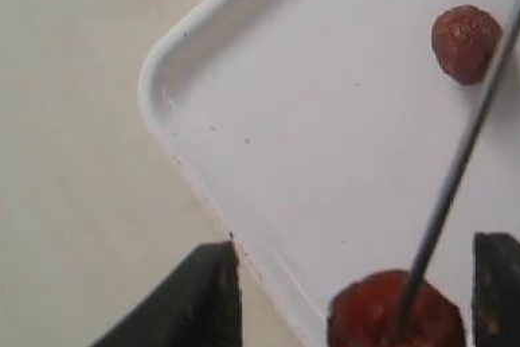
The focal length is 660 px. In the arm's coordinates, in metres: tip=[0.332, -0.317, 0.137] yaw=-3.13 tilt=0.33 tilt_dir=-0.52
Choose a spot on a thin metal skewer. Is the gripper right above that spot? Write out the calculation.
Thin metal skewer: pixel (470, 133)
Where the gripper would land: (348, 301)
Error right in the image ≈ 0.008 m
Error up in the image ≈ 0.003 m
Image right, in the arm's axes = (cos(yaw), sin(yaw)) = (cos(-3.13), sin(-3.13)) = (-1.000, -0.012)
Image up, in the arm's axes = (-sin(yaw), cos(yaw)) = (0.012, -1.000)
Move = error right * image right + error up * image up = 0.008 * (-1.000, -0.012) + 0.003 * (0.012, -1.000) = (-0.008, -0.003) m
Goal = tip + move = (0.332, -0.317) + (-0.008, -0.003) = (0.324, -0.320) m
Length of the move = sqrt((-0.008)^2 + (-0.003)^2) = 0.009 m
Lined up (within 0.02 m)? 0.009 < 0.02, so yes
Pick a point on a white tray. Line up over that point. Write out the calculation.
White tray: pixel (301, 101)
Where the gripper would land: (348, 301)
Error right in the image ≈ -0.062 m
Error up in the image ≈ 0.012 m
Image right, in the arm's axes = (cos(yaw), sin(yaw)) = (cos(-3.13), sin(-3.13)) = (-1.000, -0.012)
Image up, in the arm's axes = (-sin(yaw), cos(yaw)) = (0.012, -1.000)
Move = error right * image right + error up * image up = -0.062 * (-1.000, -0.012) + 0.012 * (0.012, -1.000) = (0.062, -0.011) m
Goal = tip + move = (0.332, -0.317) + (0.062, -0.011) = (0.394, -0.328) m
Length of the move = sqrt(0.062^2 + (-0.011)^2) = 0.063 m
Lined up before moving (within 0.02 m)? 0.063 >= 0.02, so no
